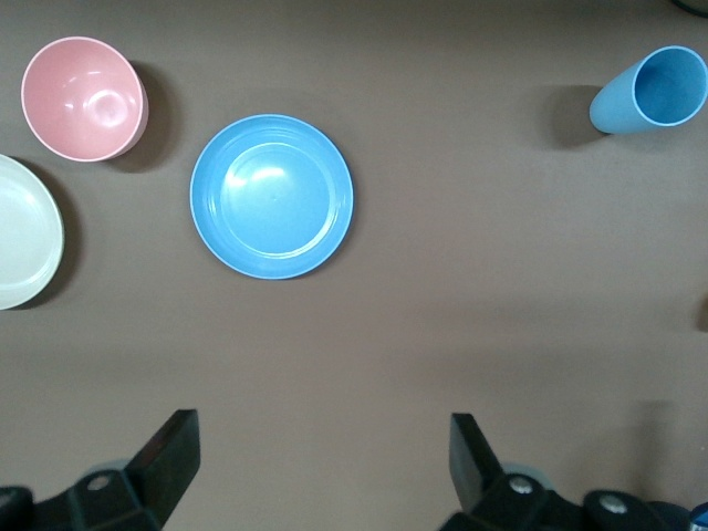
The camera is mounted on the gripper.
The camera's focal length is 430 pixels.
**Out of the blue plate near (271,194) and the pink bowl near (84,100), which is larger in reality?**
The blue plate.

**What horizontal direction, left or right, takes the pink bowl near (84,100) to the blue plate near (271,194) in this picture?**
Right.

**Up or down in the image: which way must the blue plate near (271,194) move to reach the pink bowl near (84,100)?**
Up.

